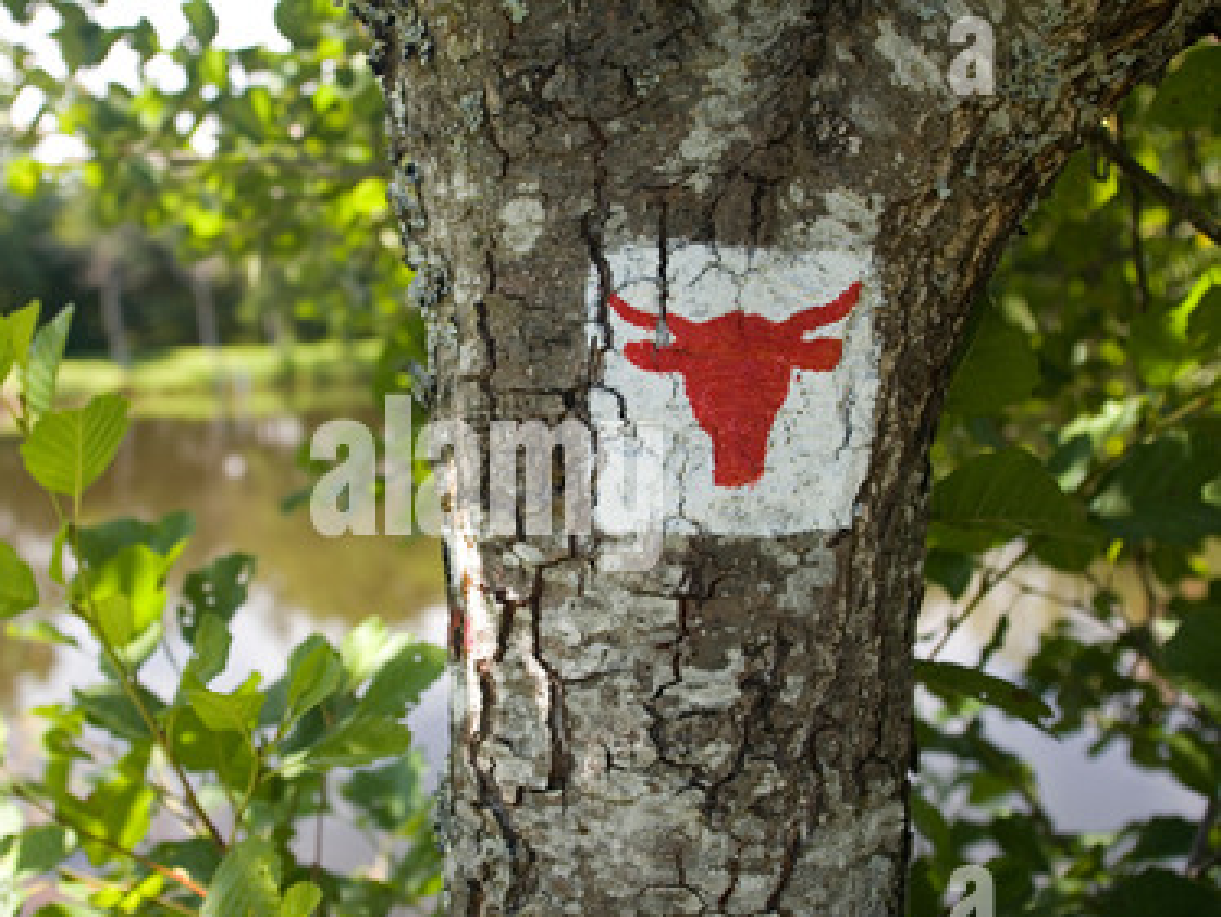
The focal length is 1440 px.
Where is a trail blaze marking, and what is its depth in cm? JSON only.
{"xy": [732, 386], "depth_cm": 59.2}
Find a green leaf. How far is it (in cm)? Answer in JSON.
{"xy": [1007, 497], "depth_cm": 72.7}
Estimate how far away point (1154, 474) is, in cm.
79.3
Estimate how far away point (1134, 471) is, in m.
0.802
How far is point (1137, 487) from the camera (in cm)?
79.6
